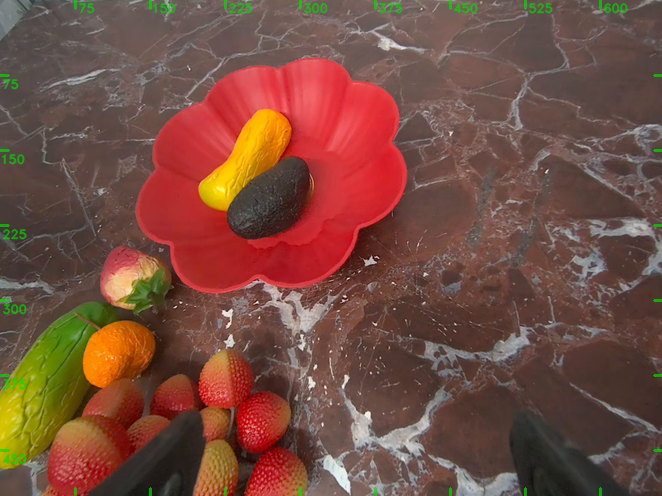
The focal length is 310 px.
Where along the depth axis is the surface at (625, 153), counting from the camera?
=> 28.6 centimeters.
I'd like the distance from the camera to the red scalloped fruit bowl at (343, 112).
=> 33.4 centimeters.
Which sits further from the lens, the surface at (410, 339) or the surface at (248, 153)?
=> The surface at (248, 153).
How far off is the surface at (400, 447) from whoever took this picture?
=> 22.7 centimeters.
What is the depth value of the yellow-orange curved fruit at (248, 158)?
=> 31.4 centimeters.
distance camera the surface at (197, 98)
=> 42.9 centimeters.
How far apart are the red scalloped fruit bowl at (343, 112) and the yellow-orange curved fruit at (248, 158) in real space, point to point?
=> 11.1 centimeters.
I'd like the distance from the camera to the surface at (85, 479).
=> 18.0 centimeters.
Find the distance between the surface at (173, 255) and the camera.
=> 27.0 centimeters.
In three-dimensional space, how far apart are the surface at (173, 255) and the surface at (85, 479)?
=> 14.3 centimeters.
